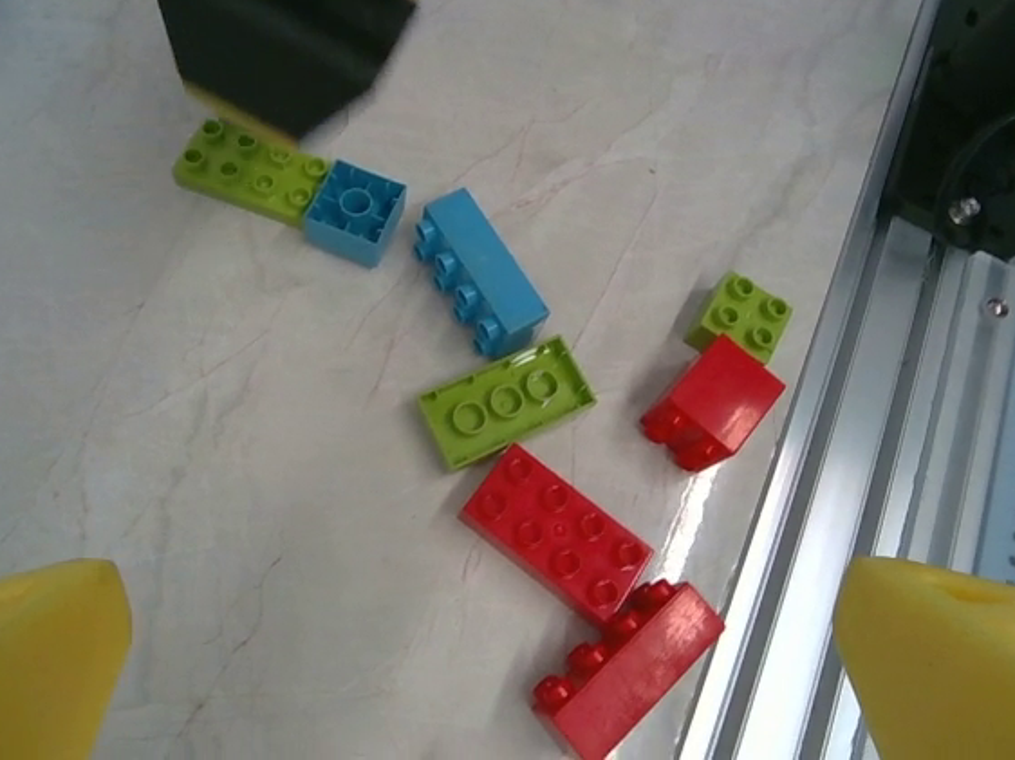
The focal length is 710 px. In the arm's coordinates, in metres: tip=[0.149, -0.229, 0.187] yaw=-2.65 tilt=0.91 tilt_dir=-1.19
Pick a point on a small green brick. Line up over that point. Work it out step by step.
Small green brick: at (528, 390)
Spot straight below the gripper: (411, 641)
Gap right in the image ≈ 0.041 m
Gap up in the image ≈ 0.090 m
Image right, in the arm's axes = (cos(yaw), sin(yaw)) = (cos(-2.65), sin(-2.65)) = (-0.882, -0.472)
Image up, in the arm's axes = (-sin(yaw), cos(yaw)) = (0.472, -0.882)
Move = gap right · image right + gap up · image up = 0.041 · (-0.882, -0.472) + 0.090 · (0.472, -0.882) = (0.006, -0.099) m
New position = tip + move = (0.149, -0.229) + (0.006, -0.099) = (0.155, -0.328) m
Length of the move = √(0.006² + (-0.099)²) = 0.099 m
Already lined up (within 0.02 m)? 0.099 ≥ 0.02, so no
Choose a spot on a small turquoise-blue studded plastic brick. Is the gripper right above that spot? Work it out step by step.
Small turquoise-blue studded plastic brick: at (499, 304)
Spot straight below the gripper: (411, 641)
Gap right in the image ≈ 0.027 m
Gap up in the image ≈ 0.116 m
Image right, in the arm's axes = (cos(yaw), sin(yaw)) = (cos(-2.65), sin(-2.65)) = (-0.882, -0.472)
Image up, in the arm's axes = (-sin(yaw), cos(yaw)) = (0.472, -0.882)
Move = gap right · image right + gap up · image up = 0.027 · (-0.882, -0.472) + 0.116 · (0.472, -0.882) = (0.031, -0.115) m
New position = tip + move = (0.149, -0.229) + (0.031, -0.115) = (0.180, -0.344) m
Length of the move = √(0.031² + (-0.115)²) = 0.119 m
Lined up (within 0.02 m)? 0.119 ≥ 0.02, so no
